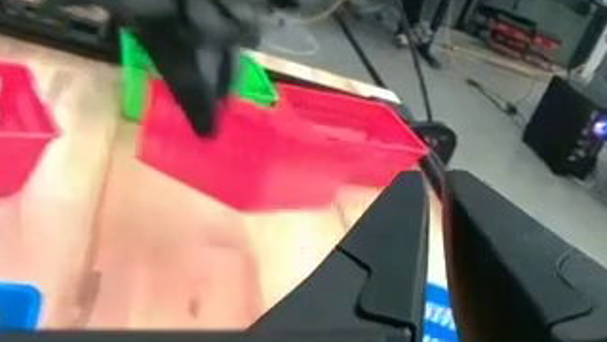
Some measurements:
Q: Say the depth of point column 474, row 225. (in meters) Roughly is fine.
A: 0.08 m
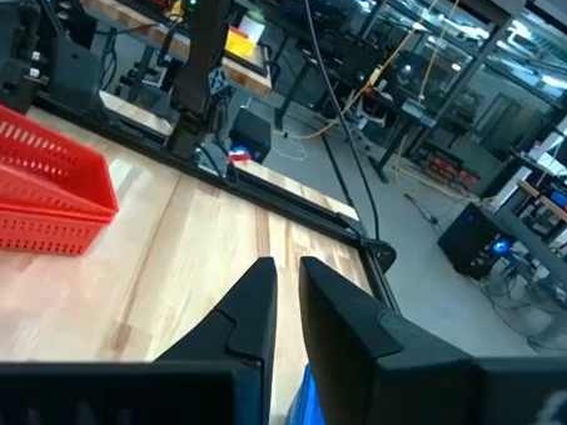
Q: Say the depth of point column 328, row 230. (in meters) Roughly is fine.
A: 0.82 m
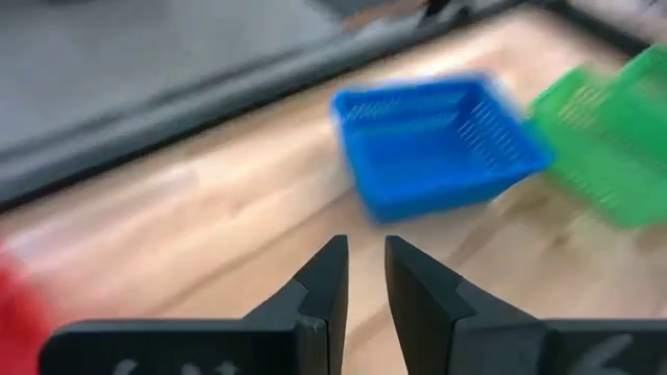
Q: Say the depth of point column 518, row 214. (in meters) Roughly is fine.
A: 0.31 m
